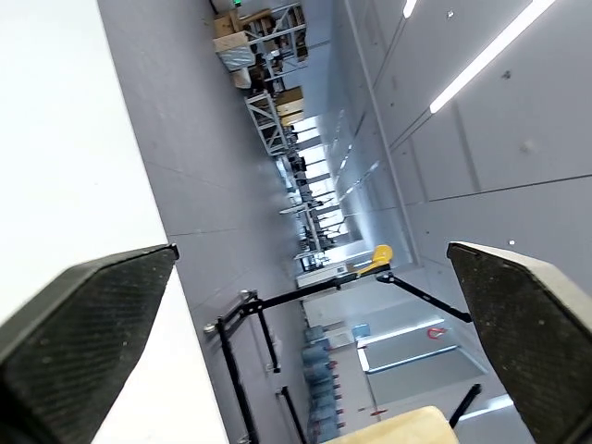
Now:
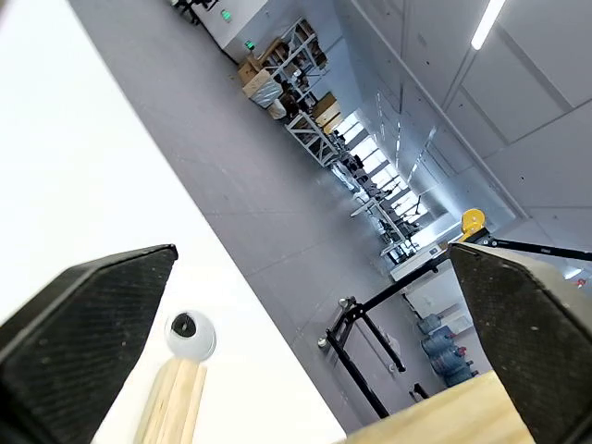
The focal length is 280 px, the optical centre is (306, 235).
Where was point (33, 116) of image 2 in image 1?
out of view
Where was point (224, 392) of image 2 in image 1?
hidden
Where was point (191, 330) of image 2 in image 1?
hidden
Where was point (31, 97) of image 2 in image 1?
out of view
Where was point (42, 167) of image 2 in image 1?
out of view
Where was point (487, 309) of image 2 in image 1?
on the gripper
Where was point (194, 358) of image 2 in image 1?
hidden
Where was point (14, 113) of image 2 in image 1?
out of view
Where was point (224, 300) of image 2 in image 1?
hidden
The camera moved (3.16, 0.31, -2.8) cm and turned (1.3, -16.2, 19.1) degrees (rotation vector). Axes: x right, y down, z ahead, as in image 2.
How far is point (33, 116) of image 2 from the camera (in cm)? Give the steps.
Match in image 1: out of view, so can't triangulate
Depth by eye ~ 29.4 cm
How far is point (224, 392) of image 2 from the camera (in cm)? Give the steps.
Match in image 1: hidden, so can't triangulate
Depth by eye ~ 28.3 cm
